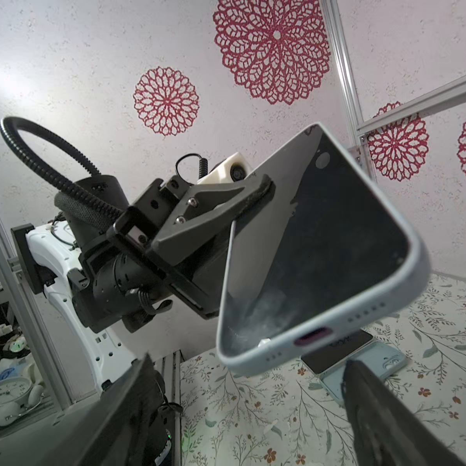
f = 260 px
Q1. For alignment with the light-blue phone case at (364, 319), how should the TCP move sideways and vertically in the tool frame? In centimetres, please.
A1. right 2.9, then up 3.8

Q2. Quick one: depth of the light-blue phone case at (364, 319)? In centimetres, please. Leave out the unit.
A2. 6.8

